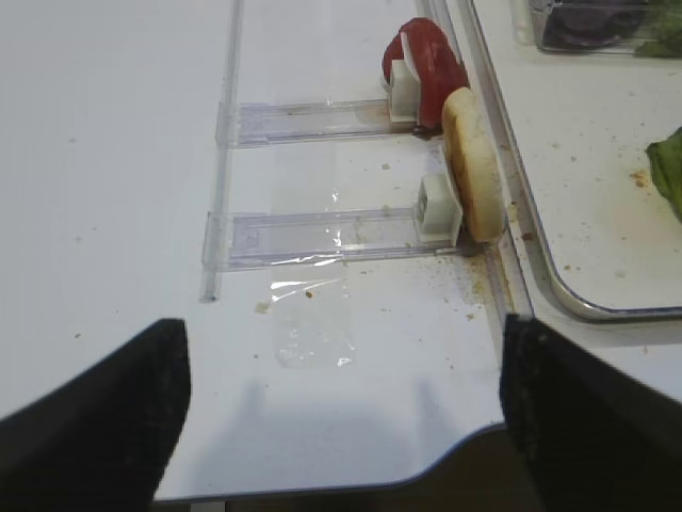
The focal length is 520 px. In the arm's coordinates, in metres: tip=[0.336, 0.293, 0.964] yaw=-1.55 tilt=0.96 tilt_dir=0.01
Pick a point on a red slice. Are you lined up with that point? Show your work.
Red slice: pixel (441, 74)
Spot straight below the gripper: (341, 470)
Offset right in the picture ~ 0.066 m
Offset up in the picture ~ 0.223 m
Picture right, in the arm's axes = (cos(yaw), sin(yaw)) = (cos(-1.55), sin(-1.55)) = (0.021, -1.000)
Picture up, in the arm's axes = (-sin(yaw), cos(yaw)) = (1.000, 0.021)
Move = offset right * picture right + offset up * picture up = 0.066 * (0.021, -1.000) + 0.223 * (1.000, 0.021) = (0.224, -0.061) m
Goal = tip + move = (0.336, 0.293) + (0.224, -0.061) = (0.560, 0.232) m
Length of the move = sqrt(0.224**2 + (-0.061)**2) = 0.232 m
Lined up (within 0.02 m)? 0.232 >= 0.02, so no
